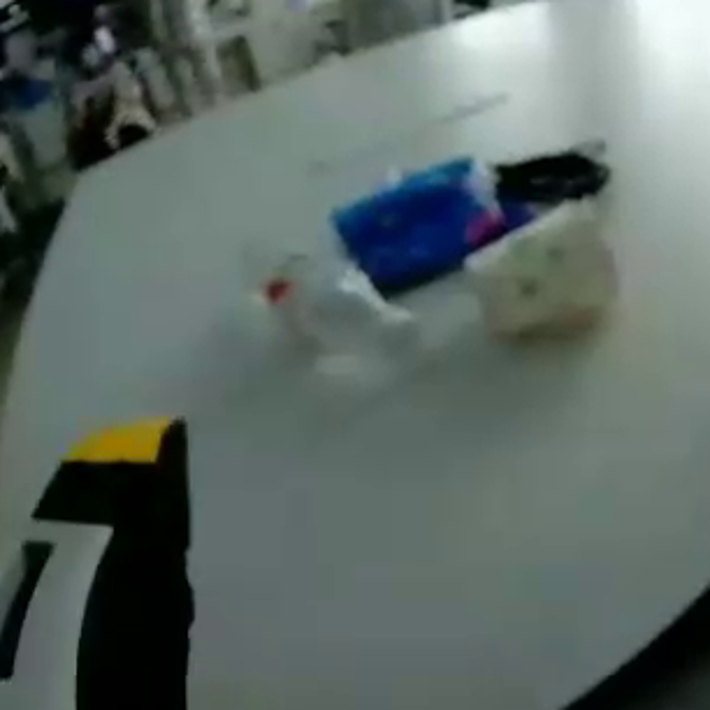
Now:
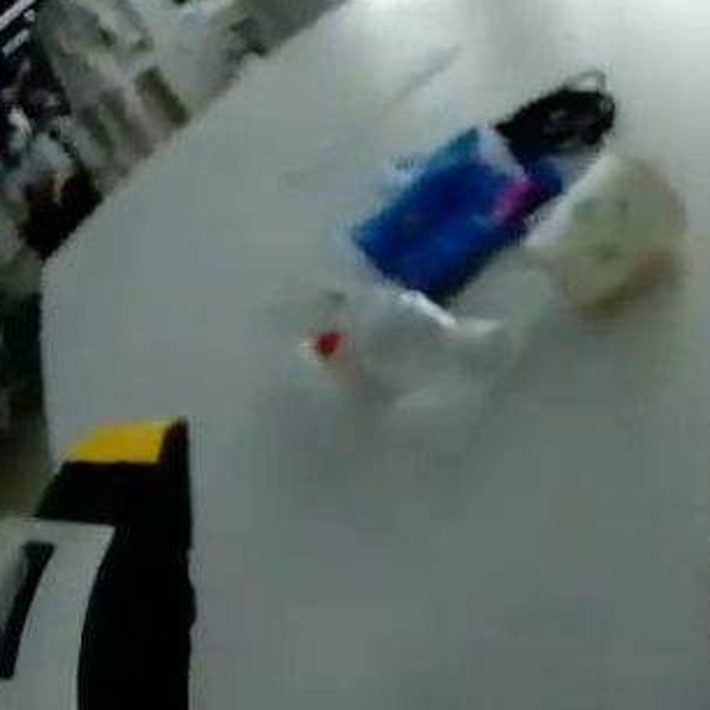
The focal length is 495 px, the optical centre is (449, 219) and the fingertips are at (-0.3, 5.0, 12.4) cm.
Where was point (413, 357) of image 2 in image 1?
[341, 326]
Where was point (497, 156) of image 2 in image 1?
[483, 190]
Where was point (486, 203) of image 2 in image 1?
[458, 225]
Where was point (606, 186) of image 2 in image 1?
[546, 232]
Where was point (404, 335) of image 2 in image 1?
[338, 305]
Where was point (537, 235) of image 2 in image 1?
[475, 257]
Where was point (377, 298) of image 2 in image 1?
[326, 267]
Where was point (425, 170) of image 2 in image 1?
[413, 181]
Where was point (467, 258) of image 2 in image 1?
[428, 266]
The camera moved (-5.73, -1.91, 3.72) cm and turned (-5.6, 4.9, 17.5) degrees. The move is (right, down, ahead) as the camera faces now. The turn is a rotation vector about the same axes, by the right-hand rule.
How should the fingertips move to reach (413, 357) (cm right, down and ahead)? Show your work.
Same point in image 1: (341, 326)
Lens distortion: small
Corrected for the turn = (341, 326) rotated by (5.6, -4.9, -17.5) degrees = (329, 312)
Parallax in x = 329 - 413 = -84 px
Pixels from centre = 329 - 449 = -120 px
Depth = (focal length · move right - pixels from centre · move ahead) / parallax = (495 · (-5.73) - (-120) · 3.72) / (-84) = (-2836.35 - (-446.4)) / (-84) = -2389.95 / (-84) = 28.5 cm
Right of the camera ≈ -2.1 cm
Down from the camera ≈ 8.2 cm
Offset = (right, down, depth) - fingertips = (-2.1, 8.2, 28.5) - (-0.3, 5.0, 12.4) = (-1.8, 3.2, 16.1) cm
If I closed now, would that point be between the fingertips? no
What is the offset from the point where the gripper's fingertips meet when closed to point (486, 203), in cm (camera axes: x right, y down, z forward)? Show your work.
Same point in image 1: (458, 225)
Lens distortion: small
Corrected for the turn = (458, 225) rotated by (5.6, -4.9, -17.5) degrees = (410, 181)
Parallax in x = 410 - 486 = -76 px
Pixels from centre = 410 - 449 = -39 px
Depth = (focal length · move right - pixels from centre · move ahead) / parallax = (495 · (-5.73) - (-39) · 3.72) / (-76) = (-2836.35 - (-145.08)) / (-76) = -2691.27 / (-76) = 35.4 cm
Right of the camera = (x - centre x) · depth / focal length = (486 - 449) · 35.4 / 495 = 2.6 cm
Down from the camera = (y - centre y) · depth / focal length = (203 - 219) · 35.4 / 495 = -1.1 cm
Offset = (right, down, depth) - fingertips = (2.6, -1.1, 35.4) - (-0.3, 5.0, 12.4) = (2.9, -6.1, 23.0) cm
If I closed now, would that point be between the fingertips? no
